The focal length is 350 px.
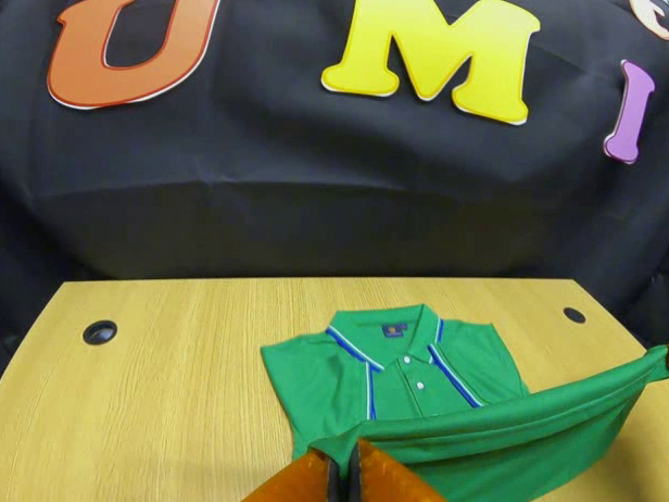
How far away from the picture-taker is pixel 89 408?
0.917 feet

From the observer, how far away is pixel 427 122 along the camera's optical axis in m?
0.488

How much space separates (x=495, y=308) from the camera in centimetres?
55.8

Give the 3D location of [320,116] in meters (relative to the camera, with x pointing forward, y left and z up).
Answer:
(0.470, 0.021, 0.222)

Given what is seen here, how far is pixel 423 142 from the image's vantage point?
1.649 feet

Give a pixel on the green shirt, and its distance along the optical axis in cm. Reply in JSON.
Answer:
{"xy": [407, 374], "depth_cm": 39.0}

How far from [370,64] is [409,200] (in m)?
0.255

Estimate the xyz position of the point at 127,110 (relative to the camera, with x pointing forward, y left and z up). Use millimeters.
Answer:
(411, 303, 253)

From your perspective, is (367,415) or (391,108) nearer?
(367,415)

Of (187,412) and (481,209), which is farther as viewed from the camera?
(481,209)

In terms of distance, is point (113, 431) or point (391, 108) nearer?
point (113, 431)

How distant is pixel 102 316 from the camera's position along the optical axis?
435mm

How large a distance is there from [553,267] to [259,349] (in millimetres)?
672

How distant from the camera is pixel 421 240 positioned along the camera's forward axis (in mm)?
595

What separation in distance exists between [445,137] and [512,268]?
1.166 ft

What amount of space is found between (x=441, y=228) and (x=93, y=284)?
2.050ft

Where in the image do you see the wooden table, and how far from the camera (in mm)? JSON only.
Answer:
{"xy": [114, 422], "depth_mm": 272}

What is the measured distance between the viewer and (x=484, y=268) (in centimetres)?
65.3

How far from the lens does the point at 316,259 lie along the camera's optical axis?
0.585 metres
